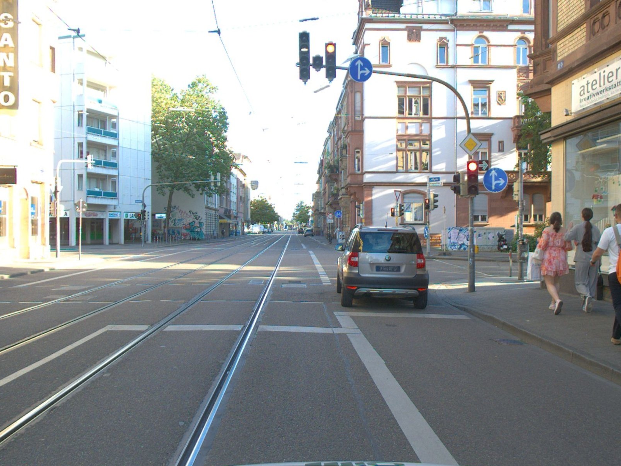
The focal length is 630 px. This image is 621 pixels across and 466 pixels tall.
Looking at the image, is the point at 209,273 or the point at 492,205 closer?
the point at 209,273

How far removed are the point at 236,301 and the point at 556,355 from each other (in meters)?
7.22

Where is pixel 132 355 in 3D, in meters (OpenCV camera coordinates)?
(-2.27, 1.48, 8.02)

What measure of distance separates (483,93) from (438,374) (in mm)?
48368

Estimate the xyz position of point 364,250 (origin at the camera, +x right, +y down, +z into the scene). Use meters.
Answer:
(1.07, 0.33, 12.52)

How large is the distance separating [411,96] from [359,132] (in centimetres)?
483

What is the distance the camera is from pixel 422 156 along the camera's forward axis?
54.1m

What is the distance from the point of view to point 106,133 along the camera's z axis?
197 feet

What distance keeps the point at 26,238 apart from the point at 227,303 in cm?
1879

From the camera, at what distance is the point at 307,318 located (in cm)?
1132

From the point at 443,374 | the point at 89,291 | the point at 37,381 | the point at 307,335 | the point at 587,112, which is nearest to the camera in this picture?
the point at 37,381

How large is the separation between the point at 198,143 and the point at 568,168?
62.6m

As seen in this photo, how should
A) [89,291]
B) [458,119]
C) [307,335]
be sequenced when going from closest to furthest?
[307,335] < [89,291] < [458,119]

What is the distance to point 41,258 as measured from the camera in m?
29.7

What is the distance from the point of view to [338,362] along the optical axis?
7616 mm

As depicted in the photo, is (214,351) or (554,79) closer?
(214,351)

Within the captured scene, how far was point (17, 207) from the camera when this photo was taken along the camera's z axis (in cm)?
2728

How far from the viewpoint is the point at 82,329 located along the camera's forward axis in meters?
10.2

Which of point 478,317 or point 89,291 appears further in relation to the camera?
point 89,291

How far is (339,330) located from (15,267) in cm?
2015

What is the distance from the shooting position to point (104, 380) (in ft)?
22.1

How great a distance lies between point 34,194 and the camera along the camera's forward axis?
2984 cm

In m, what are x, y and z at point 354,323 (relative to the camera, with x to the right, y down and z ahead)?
(0.75, 1.48, 10.75)
